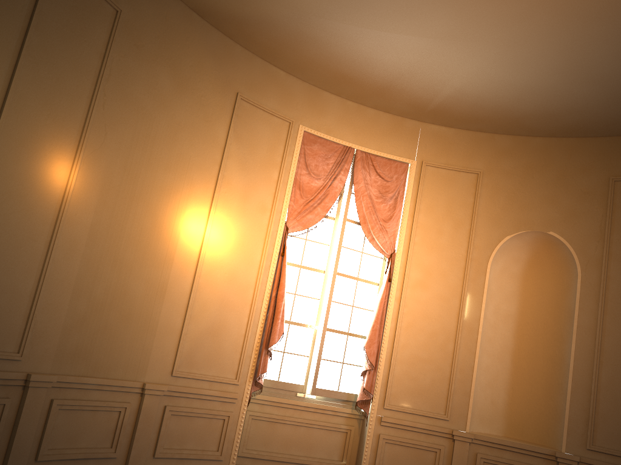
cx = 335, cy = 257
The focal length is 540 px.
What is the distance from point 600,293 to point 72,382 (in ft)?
16.3

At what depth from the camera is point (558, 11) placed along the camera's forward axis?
4132 millimetres

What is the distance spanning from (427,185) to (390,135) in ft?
2.35

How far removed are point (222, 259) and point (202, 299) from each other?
1.42ft

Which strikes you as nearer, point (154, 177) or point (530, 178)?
point (154, 177)

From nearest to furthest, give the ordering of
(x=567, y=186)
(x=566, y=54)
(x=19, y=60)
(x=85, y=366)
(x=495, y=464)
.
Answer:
(x=19, y=60)
(x=85, y=366)
(x=566, y=54)
(x=495, y=464)
(x=567, y=186)

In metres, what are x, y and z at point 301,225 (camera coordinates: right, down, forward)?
(-0.36, -0.34, 5.73)

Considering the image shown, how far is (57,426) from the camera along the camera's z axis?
4082 mm

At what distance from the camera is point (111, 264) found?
4.40 metres

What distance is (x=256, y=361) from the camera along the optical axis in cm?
536

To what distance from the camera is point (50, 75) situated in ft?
12.4

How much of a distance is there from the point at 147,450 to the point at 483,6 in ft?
15.1

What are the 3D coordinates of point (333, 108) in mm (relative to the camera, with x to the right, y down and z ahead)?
(-24, -1676, 6029)

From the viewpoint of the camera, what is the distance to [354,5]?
4.50 meters

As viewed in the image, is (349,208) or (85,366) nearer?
(85,366)

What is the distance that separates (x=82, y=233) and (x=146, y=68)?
60.3 inches

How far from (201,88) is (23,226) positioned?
2133 mm

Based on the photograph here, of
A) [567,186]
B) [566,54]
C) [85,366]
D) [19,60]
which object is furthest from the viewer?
[567,186]

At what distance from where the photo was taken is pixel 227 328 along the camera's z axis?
206 inches

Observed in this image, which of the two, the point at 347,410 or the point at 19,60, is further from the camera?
the point at 347,410

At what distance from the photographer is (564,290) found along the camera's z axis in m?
5.95

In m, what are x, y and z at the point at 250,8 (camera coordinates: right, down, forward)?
(-0.76, -2.22, 4.79)

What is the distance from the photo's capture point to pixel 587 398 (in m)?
5.33
